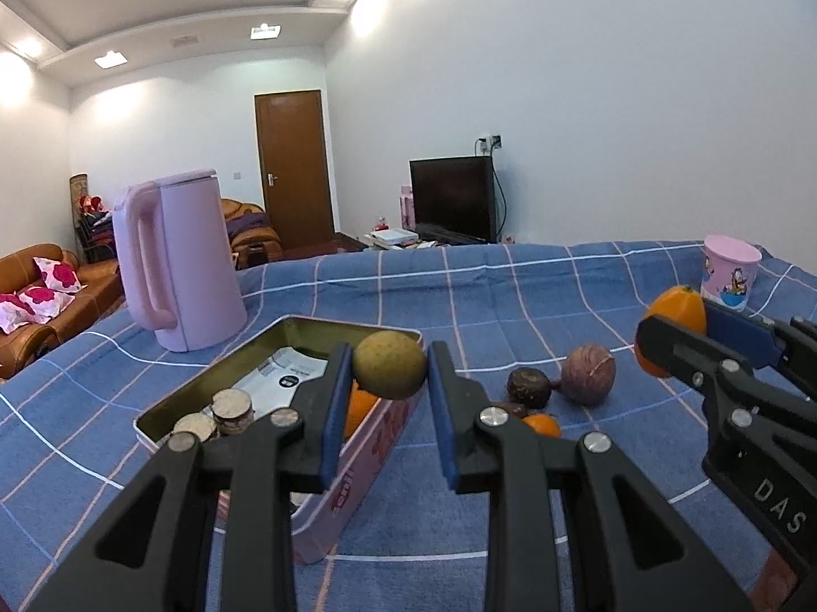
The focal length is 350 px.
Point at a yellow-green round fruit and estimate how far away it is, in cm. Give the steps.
Location: (389, 366)
Edge pixels: (389, 330), (389, 399)
Size in the image = 399 - 330 = 69 px
Physical size ≈ 2.3 cm
Depth = focal length * physical size / size in the image = 350 * 2.3 / 69 = 11.7 cm
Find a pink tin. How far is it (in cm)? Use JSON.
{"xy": [369, 471], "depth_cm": 18.4}
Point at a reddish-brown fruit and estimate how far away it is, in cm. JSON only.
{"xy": [588, 374], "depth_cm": 21.3}
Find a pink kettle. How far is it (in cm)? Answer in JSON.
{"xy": [180, 263], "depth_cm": 34.9}
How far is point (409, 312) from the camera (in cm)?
42.4
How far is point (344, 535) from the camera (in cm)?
14.9
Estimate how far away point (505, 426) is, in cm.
7.3
